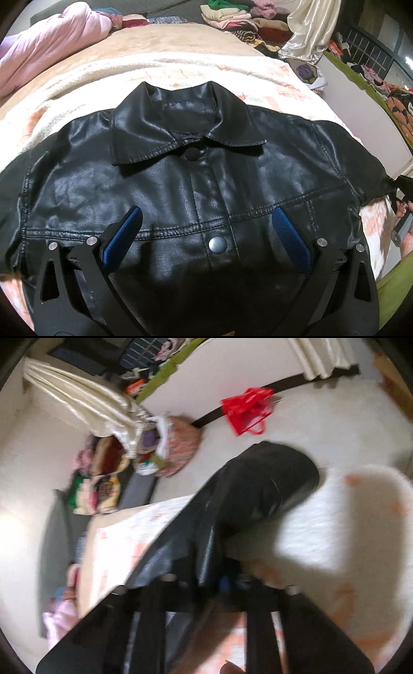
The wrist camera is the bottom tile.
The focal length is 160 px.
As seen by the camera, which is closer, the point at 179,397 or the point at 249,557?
the point at 249,557

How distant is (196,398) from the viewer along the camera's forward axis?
1.111 meters

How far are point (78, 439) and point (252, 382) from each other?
182.0cm

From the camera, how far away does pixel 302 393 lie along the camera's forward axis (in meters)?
0.603

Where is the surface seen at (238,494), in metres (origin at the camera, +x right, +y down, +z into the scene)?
(0.022, -0.009, 0.104)

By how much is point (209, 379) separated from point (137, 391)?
2.037ft

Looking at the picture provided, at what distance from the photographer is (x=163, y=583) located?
0.075 meters

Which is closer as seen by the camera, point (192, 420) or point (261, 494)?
point (261, 494)

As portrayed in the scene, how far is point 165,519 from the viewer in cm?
19.3

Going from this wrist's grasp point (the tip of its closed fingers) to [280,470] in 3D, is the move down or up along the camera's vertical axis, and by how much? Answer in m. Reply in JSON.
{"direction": "up", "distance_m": 0.065}

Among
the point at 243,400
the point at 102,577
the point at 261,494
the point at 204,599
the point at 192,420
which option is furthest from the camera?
the point at 192,420

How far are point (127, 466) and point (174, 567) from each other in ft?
4.341

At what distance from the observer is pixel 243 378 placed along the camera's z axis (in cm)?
86.6

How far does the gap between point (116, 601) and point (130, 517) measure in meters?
0.285

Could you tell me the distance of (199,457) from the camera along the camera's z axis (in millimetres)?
1045

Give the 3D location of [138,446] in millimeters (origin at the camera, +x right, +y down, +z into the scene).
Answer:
(-500, -457, 1054)

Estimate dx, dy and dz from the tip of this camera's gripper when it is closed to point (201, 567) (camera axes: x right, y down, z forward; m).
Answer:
(-0.003, -0.002, -0.040)

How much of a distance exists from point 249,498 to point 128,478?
128.2 cm

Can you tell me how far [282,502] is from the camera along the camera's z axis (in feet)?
0.351

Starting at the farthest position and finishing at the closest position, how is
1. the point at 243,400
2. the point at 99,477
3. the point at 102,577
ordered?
the point at 99,477, the point at 243,400, the point at 102,577

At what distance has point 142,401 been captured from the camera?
3.835 ft

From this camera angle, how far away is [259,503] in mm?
105

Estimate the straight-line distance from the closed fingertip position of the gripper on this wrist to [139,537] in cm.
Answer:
15.1

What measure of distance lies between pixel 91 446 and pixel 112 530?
4.163ft

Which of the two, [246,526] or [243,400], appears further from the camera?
[243,400]

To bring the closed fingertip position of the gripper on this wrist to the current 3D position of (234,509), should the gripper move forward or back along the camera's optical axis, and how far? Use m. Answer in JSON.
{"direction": "back", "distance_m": 0.026}

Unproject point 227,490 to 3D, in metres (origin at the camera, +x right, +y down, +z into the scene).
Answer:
(0.015, -0.012, 0.106)
